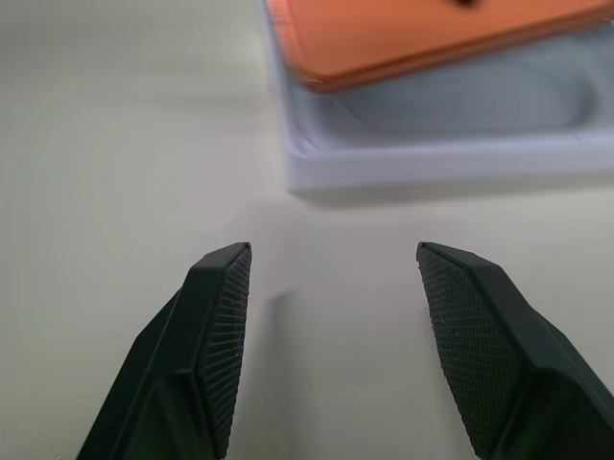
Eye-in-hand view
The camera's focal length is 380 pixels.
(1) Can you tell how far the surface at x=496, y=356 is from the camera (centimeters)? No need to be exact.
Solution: About 6 cm.
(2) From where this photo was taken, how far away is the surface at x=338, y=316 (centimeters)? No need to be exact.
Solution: About 12 cm.
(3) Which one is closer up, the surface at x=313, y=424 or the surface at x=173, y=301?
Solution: The surface at x=173, y=301.
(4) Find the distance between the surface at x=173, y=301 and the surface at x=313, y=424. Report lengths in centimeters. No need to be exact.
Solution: About 6 cm.
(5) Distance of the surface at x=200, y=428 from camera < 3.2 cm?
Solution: No.
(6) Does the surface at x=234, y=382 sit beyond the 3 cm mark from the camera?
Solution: Yes.
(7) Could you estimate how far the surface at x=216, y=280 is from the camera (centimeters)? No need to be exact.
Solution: About 7 cm.
